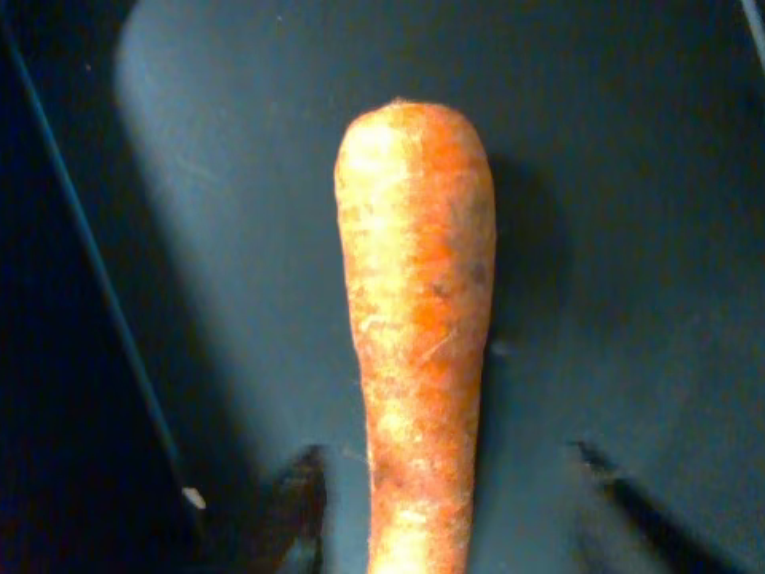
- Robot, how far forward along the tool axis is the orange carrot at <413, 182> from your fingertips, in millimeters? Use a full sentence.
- Only counting the approach direction, the orange carrot at <413, 182> is forward of the fingertip plane by 24 millimeters.
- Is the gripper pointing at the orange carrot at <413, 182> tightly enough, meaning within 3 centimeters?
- nope
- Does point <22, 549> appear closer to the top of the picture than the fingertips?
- Nope.
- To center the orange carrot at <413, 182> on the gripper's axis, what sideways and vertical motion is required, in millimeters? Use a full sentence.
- In gripper coordinates, pointing the fingers straight at the orange carrot at <413, 182> calls for a shift of 6 millimeters to the left and 48 millimeters up.
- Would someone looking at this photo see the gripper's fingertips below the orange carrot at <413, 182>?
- Yep.
